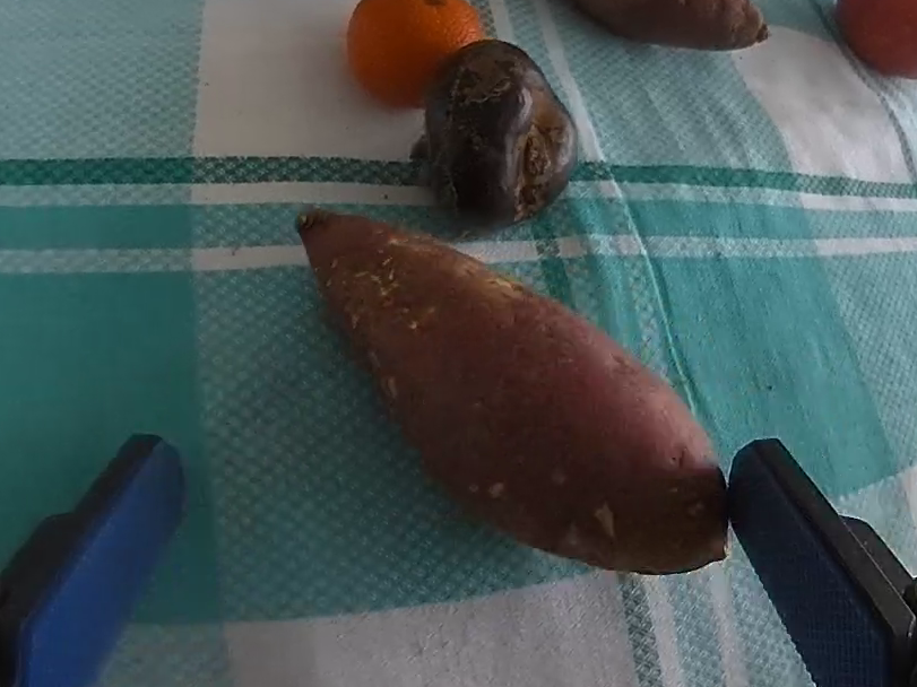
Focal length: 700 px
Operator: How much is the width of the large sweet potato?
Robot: Approximately 0.037 meters.
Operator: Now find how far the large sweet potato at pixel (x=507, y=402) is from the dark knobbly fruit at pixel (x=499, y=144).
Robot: Around 0.055 meters.
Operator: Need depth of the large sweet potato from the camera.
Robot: Maybe 0.110 meters.
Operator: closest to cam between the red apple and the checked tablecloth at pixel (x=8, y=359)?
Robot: The checked tablecloth is closer to the camera.
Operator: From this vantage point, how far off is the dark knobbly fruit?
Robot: I'd say 0.140 meters.
